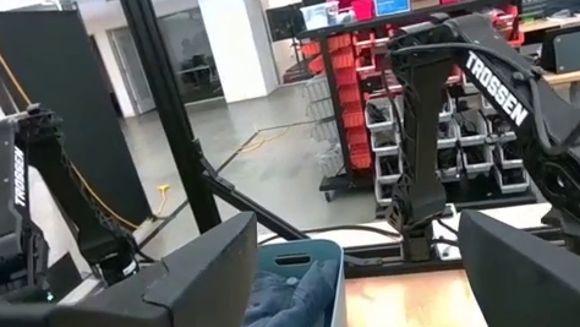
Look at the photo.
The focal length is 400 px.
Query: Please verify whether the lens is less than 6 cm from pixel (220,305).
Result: no
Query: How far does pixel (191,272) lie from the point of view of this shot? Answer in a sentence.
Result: It's 7.1 cm away.
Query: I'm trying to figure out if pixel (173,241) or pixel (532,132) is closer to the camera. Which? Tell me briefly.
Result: pixel (532,132)
